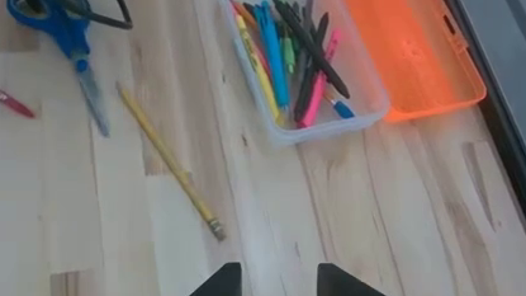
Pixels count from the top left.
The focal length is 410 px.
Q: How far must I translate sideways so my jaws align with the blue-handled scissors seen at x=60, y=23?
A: About 18.8 cm left, I think.
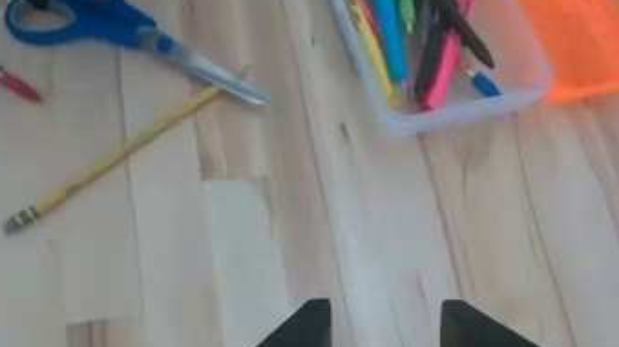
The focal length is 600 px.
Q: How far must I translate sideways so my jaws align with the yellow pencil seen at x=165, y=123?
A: About 12.2 cm left, I think.
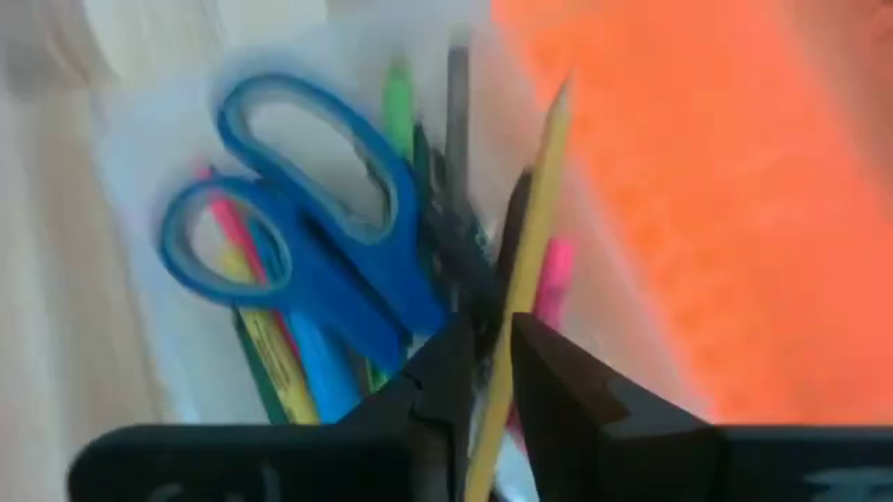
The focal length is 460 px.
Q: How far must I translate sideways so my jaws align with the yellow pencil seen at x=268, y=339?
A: About 6.8 cm left, I think.
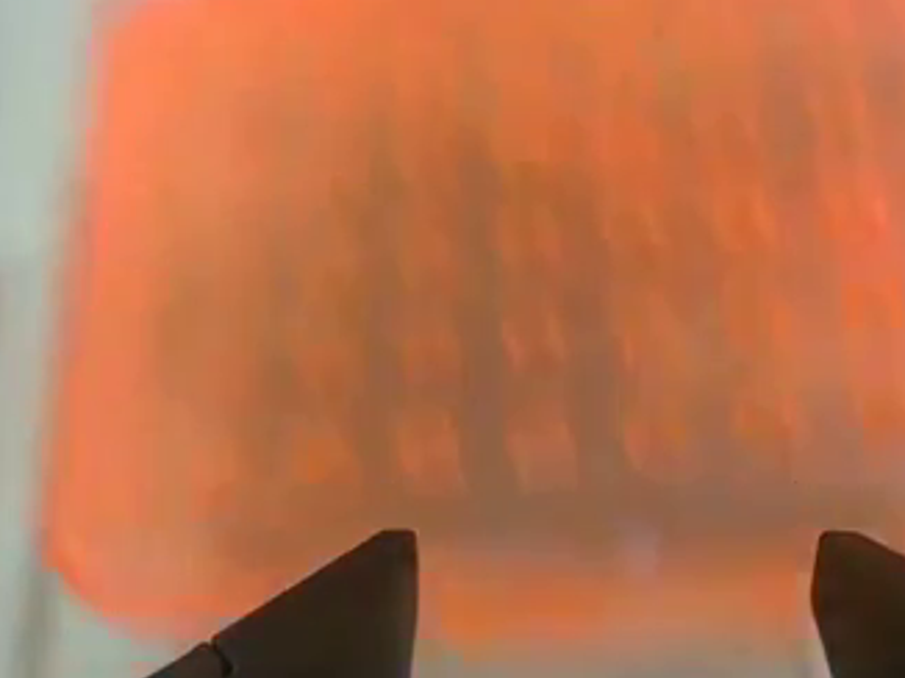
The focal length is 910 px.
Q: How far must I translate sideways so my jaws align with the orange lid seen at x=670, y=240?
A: About 2.0 cm right, I think.
